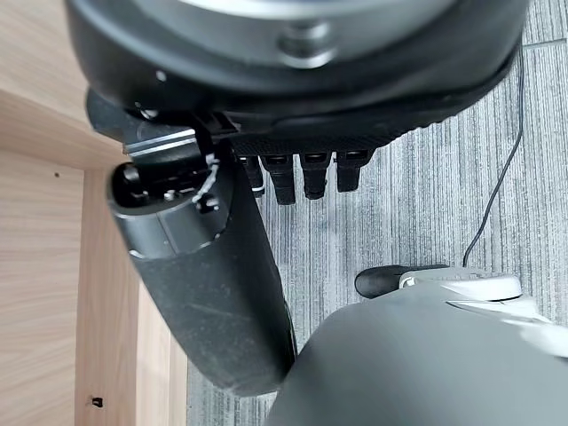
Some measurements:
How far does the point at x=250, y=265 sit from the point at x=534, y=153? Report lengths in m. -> About 0.661m.
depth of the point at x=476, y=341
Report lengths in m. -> Its depth is about 0.092m.
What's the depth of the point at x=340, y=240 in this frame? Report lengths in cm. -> It's about 56.7cm away.
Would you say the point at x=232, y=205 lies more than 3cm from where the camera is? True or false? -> True
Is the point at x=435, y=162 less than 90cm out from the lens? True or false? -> True
